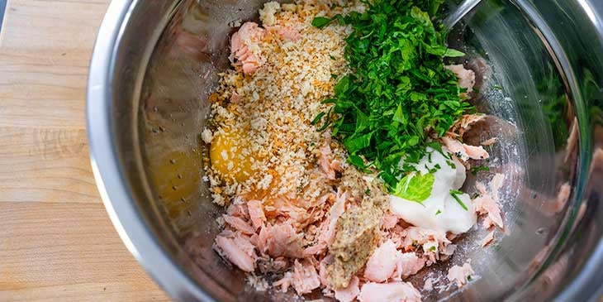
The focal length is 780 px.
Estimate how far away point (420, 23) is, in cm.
42.5
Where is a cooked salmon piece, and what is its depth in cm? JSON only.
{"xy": [329, 226], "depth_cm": 40.2}
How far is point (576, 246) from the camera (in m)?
0.357
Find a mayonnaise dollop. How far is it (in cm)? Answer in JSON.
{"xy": [439, 198], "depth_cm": 40.7}
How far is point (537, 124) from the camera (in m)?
0.415
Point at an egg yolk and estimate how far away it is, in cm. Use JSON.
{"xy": [231, 156], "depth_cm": 41.1}
